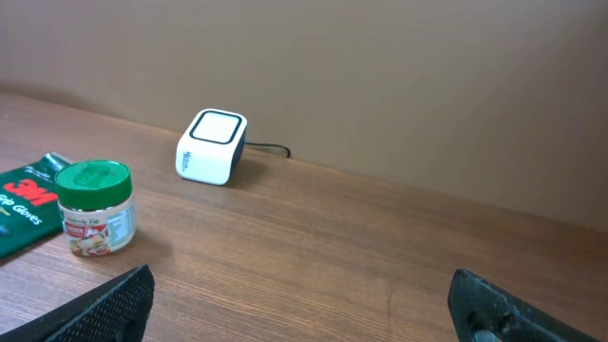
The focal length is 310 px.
Would you disagree or agree with calling it a mistake to say the teal packet at [30, 219] is right of the gripper from the camera's view?
=> agree
If you guide a person facing the camera toward the teal packet at [30, 219] by clock directions, with 12 straight ahead, is it closer to 9 o'clock or 3 o'clock?
=> 3 o'clock
